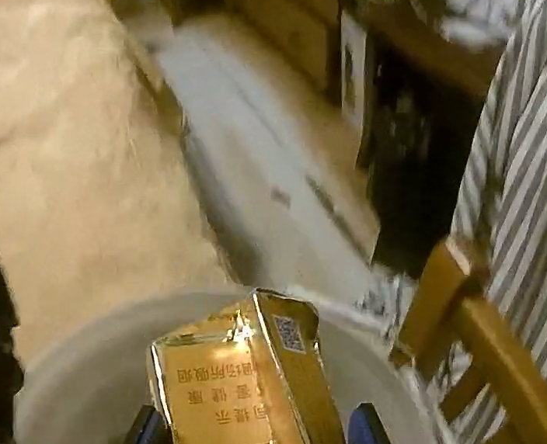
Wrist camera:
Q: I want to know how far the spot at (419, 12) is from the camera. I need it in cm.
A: 78.9 centimetres
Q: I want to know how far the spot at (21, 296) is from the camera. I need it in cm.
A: 31.6 centimetres
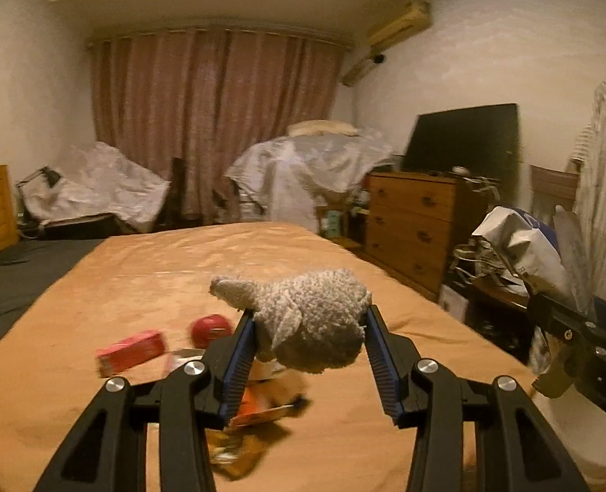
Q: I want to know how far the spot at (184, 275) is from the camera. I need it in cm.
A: 79.2 centimetres
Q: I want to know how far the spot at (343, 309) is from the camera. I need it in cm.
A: 10.1 centimetres
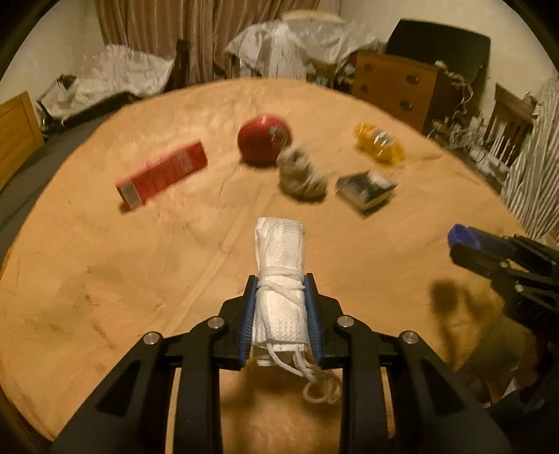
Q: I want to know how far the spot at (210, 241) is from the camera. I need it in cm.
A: 19.9 centimetres
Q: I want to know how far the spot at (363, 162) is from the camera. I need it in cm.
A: 31.4 centimetres
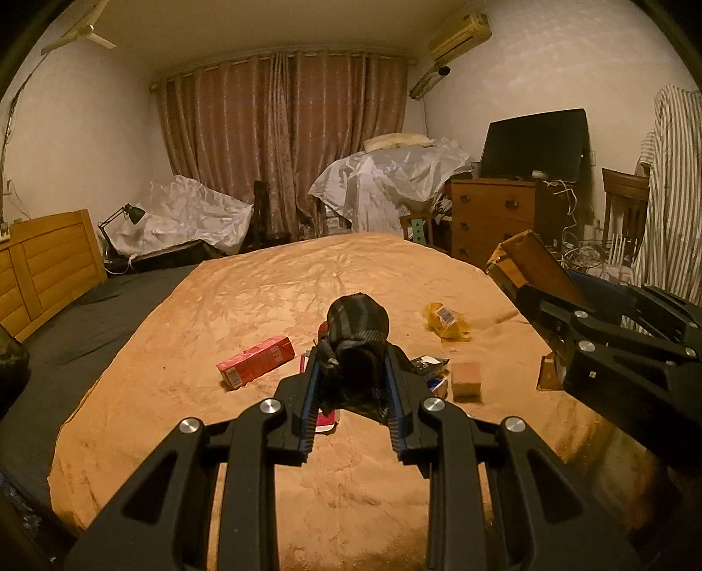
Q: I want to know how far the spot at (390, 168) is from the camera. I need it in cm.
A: 197.7 centimetres
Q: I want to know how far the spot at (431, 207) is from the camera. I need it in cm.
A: 201.6 centimetres
